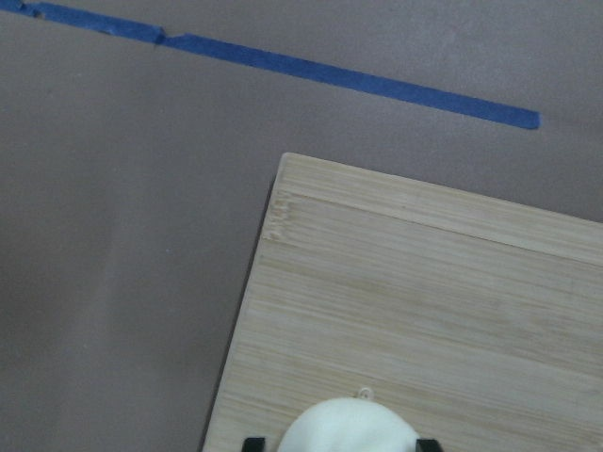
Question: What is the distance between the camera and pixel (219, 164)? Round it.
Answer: It's about 21 centimeters away.

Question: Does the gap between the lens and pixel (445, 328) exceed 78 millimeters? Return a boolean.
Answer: True

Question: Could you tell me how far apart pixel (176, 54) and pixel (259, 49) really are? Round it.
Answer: 4 centimeters

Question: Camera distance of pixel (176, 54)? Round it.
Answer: Its depth is about 22 centimeters.

